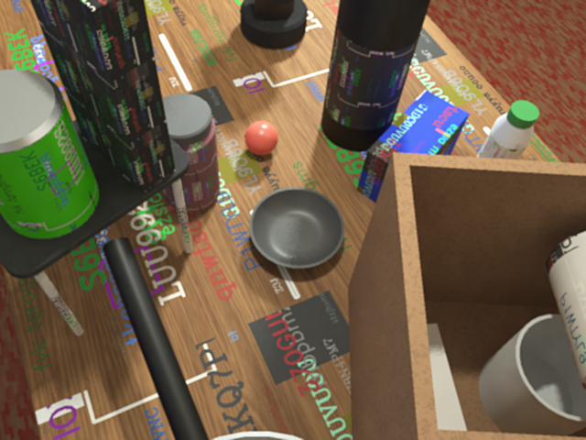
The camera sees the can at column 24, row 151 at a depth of 0.342 m.
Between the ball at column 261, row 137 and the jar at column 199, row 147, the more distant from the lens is the ball.
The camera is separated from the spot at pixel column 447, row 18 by 2.177 m.
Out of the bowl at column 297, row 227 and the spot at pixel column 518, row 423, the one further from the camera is the bowl at column 297, row 227.
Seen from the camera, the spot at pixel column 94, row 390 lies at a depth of 0.509 m.
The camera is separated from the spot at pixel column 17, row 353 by 1.360 m.
